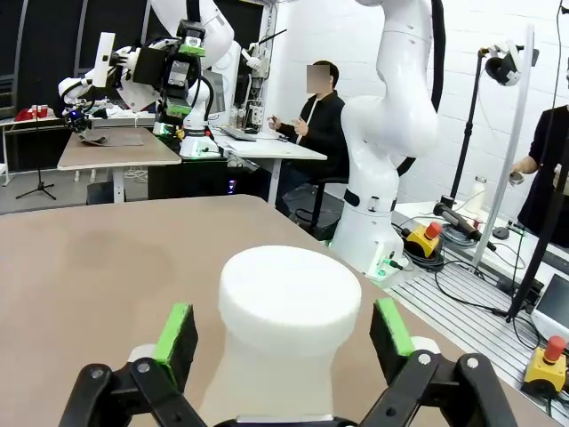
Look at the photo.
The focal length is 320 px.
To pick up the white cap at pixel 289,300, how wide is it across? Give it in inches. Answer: ~1.8 inches.
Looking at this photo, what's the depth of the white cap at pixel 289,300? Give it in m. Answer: ~0.102 meters.
